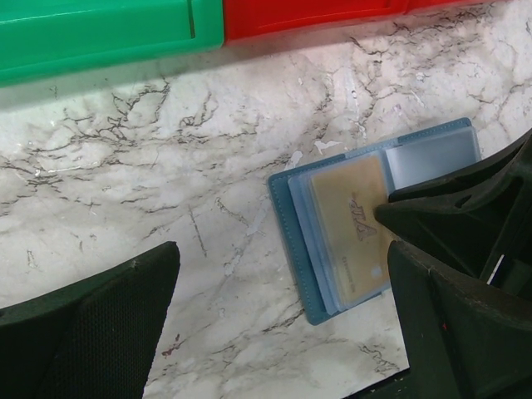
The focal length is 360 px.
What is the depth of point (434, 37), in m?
0.276
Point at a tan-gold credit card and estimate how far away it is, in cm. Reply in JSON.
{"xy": [350, 190], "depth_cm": 24.3}
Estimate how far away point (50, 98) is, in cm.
18.3
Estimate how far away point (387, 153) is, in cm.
25.6
